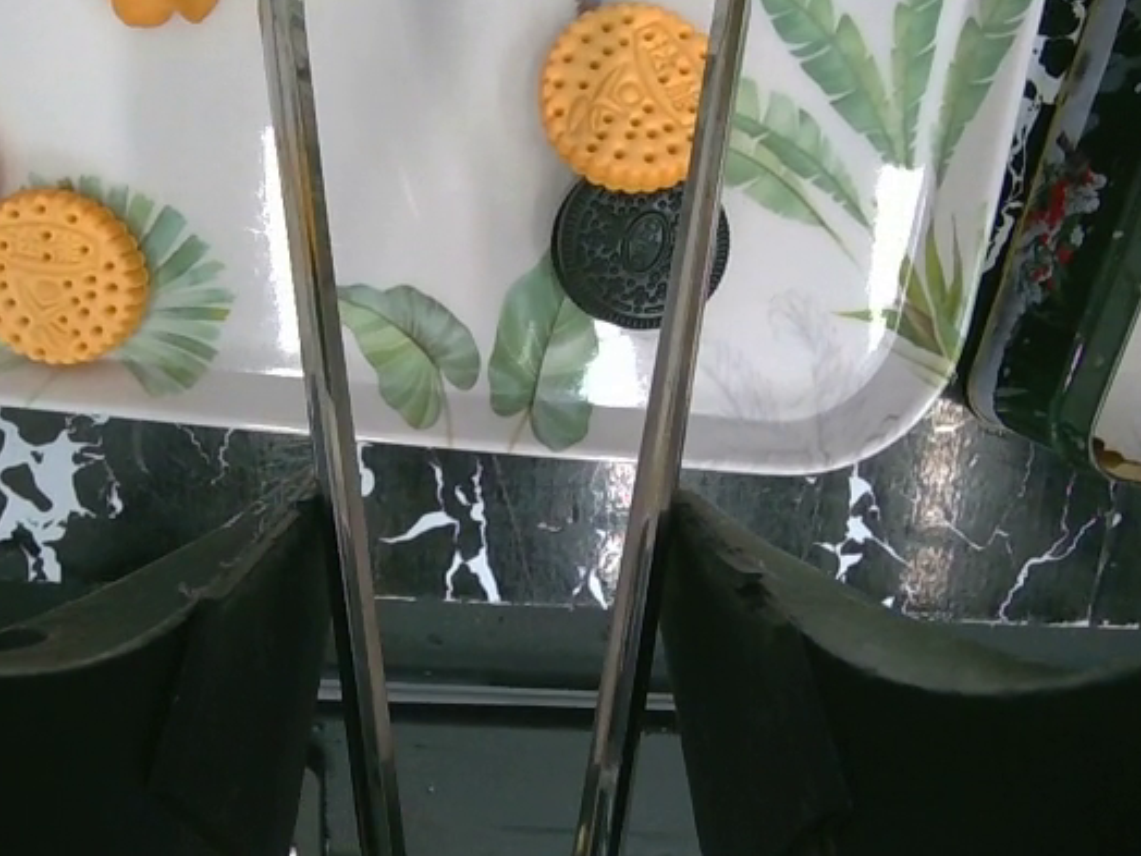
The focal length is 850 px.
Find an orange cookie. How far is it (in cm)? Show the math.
Location: (621, 77)
Edges: (606, 186), (632, 5)
Size in the image = sqrt((632 - 606)^2 + (186 - 5)^2) = 183 px
Real size ≈ 4.5 cm
Distance = focal length * real size / size in the image = 850 * 4.5 / 183 = 20.9 cm
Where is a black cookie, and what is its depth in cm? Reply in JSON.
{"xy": [610, 240], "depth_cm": 22.1}
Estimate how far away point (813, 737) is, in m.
0.073
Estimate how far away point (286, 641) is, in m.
0.109
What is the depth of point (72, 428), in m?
0.252
